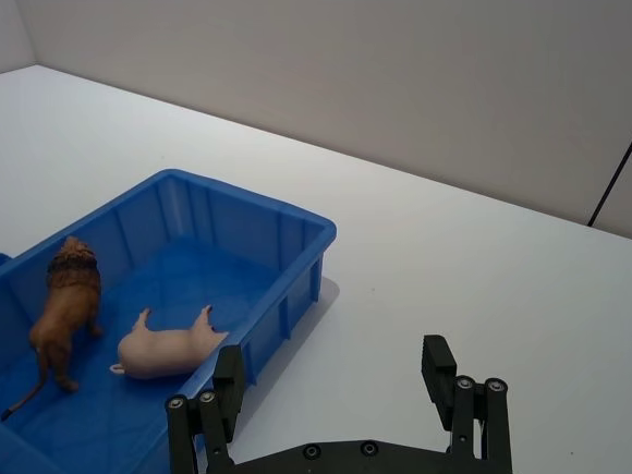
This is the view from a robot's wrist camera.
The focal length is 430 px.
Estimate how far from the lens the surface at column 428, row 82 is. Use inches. 19.1 inches
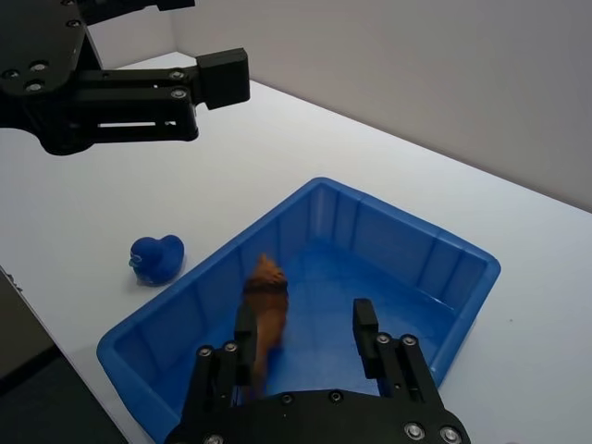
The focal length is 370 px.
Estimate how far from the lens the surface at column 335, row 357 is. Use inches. 11.5 inches
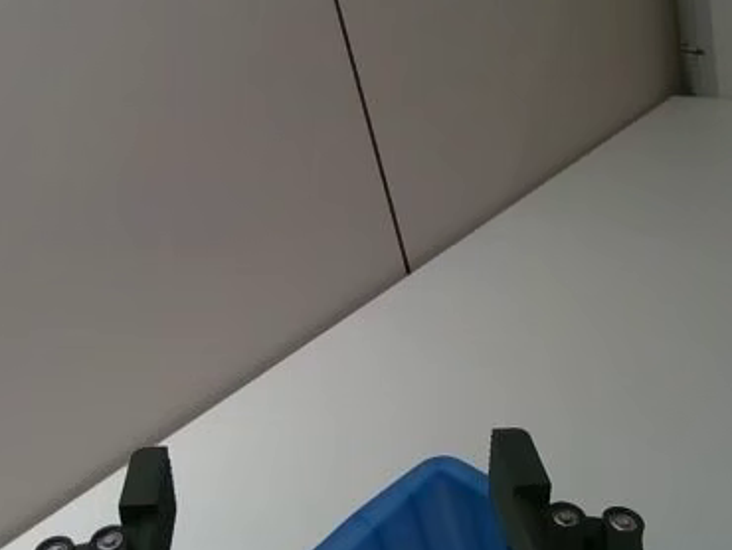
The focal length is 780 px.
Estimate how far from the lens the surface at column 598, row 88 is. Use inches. 31.7 inches
